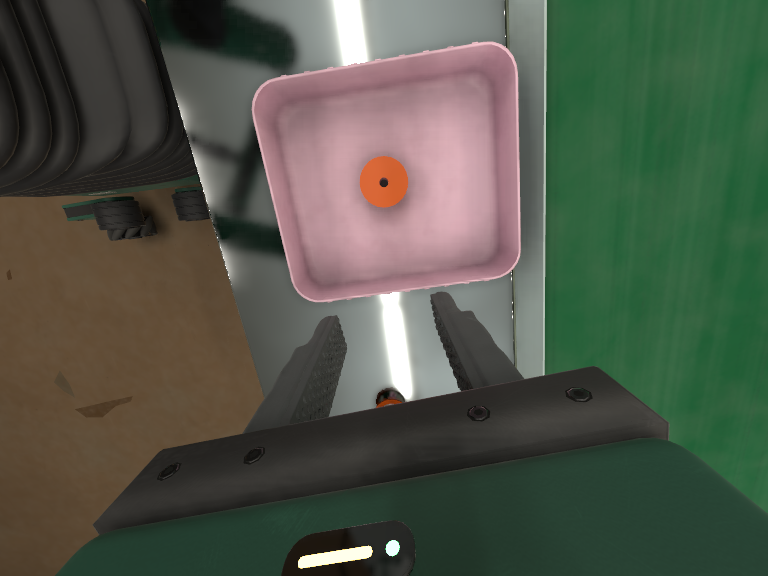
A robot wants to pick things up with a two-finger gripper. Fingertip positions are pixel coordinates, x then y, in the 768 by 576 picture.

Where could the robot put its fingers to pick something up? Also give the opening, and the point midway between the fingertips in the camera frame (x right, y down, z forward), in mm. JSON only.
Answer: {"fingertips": [[350, 193], [419, 173]], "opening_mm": 57, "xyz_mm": [0, -83, 240]}

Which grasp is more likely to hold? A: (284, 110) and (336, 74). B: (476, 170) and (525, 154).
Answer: B

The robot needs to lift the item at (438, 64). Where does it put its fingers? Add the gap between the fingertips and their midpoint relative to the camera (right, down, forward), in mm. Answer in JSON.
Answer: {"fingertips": [[393, 47], [393, 107]], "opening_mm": 36, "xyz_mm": [7, -149, 213]}

